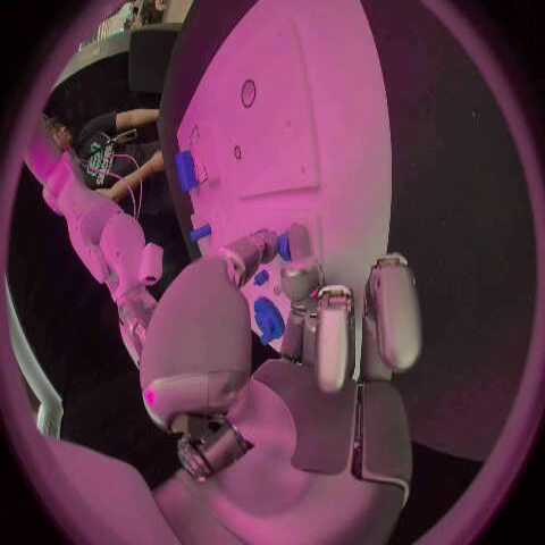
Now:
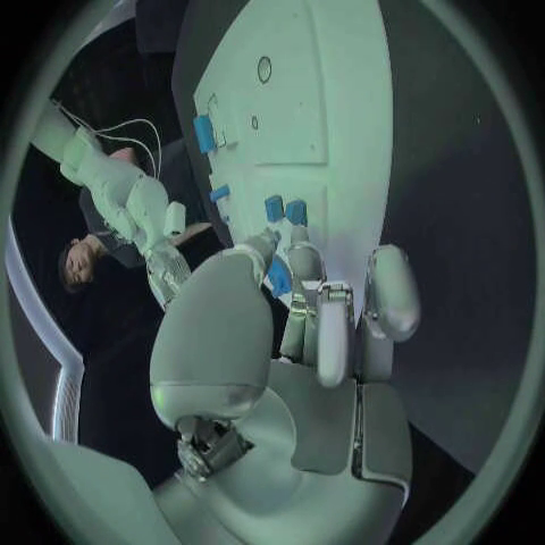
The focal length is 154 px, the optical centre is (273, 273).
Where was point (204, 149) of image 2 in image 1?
[186, 187]
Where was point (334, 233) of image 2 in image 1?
[331, 264]
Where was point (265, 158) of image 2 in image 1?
[249, 189]
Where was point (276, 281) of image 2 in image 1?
[265, 325]
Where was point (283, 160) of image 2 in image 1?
[269, 189]
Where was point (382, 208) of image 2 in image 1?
[384, 227]
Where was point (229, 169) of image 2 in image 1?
[212, 207]
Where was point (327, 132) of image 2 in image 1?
[318, 152]
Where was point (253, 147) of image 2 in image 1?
[237, 179]
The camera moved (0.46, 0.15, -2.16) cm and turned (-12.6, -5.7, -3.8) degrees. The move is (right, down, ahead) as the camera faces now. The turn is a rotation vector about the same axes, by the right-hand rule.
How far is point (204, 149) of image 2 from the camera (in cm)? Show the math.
Match in image 1: (186, 187)
Lens distortion: too large to triangulate
Depth by eye ≈ 23.8 cm
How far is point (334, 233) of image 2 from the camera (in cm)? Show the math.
Match in image 1: (331, 264)
Lens distortion: too large to triangulate
Depth by eye ≈ 13.8 cm
